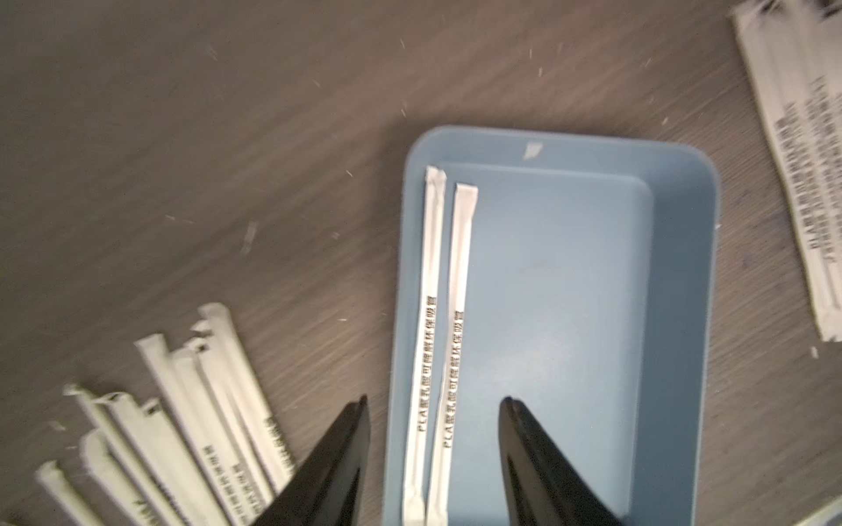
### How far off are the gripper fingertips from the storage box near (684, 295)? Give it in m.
0.186 meters.

